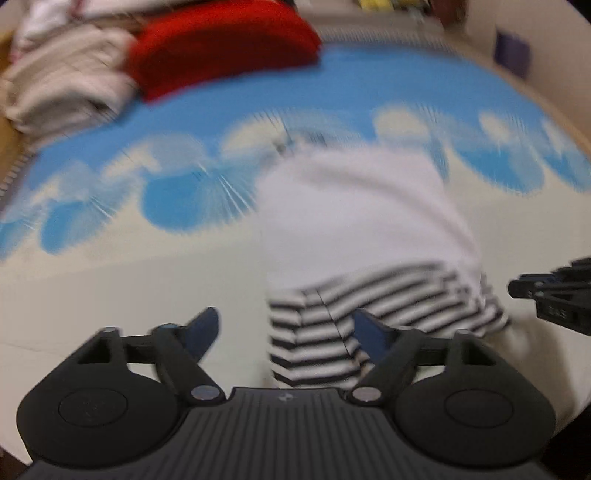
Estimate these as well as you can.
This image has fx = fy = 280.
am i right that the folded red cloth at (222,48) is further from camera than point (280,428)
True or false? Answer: True
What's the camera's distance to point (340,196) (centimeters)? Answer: Measured from the camera, point (340,196) is 27.5 cm away.
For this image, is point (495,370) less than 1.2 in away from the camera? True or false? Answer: False
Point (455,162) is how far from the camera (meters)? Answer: The distance from the camera to point (455,162) is 0.436 m.
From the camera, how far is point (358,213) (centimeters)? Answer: The depth of point (358,213) is 26.6 cm.
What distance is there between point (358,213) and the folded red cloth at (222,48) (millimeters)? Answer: Measured point to point, point (358,213) and the folded red cloth at (222,48) are 661 mm apart.
